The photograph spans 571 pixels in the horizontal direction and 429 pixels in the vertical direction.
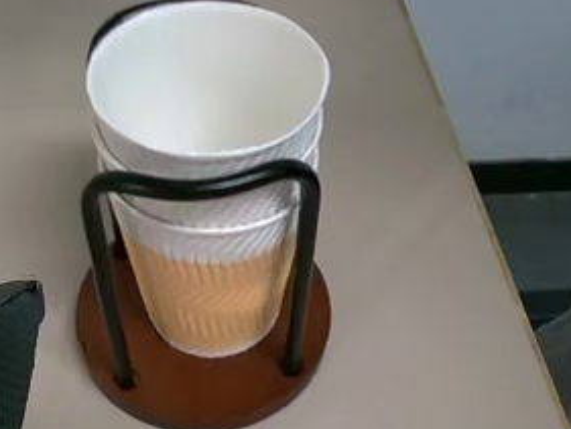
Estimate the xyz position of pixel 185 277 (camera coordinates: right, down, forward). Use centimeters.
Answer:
(-3.2, 2.0, 25.5)

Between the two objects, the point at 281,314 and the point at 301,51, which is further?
the point at 281,314

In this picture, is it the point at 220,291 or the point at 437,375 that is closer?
the point at 220,291

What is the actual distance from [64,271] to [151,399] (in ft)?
0.241

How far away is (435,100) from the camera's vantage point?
1.347 ft

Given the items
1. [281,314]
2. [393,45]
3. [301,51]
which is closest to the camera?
[301,51]

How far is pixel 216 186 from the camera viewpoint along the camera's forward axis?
0.717 feet

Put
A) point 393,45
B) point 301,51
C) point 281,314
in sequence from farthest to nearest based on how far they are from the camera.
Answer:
point 393,45 → point 281,314 → point 301,51

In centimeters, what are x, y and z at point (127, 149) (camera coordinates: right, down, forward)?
(-4.6, -1.9, 22.8)

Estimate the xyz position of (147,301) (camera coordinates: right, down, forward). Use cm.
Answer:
(-5.0, 3.2, 28.6)

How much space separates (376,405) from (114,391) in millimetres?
98

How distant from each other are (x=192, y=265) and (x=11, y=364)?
6.32 inches

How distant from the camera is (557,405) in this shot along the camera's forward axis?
309mm

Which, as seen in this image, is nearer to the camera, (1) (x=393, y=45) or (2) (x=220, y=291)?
(2) (x=220, y=291)

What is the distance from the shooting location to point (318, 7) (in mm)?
457

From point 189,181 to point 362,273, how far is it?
138 millimetres

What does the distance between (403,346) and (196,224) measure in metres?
0.121

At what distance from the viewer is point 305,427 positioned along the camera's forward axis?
0.960 feet

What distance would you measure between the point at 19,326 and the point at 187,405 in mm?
204

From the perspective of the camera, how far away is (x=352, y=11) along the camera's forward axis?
1.499ft

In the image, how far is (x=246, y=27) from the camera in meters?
0.266

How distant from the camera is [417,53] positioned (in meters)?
0.435

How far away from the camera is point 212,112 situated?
0.278m
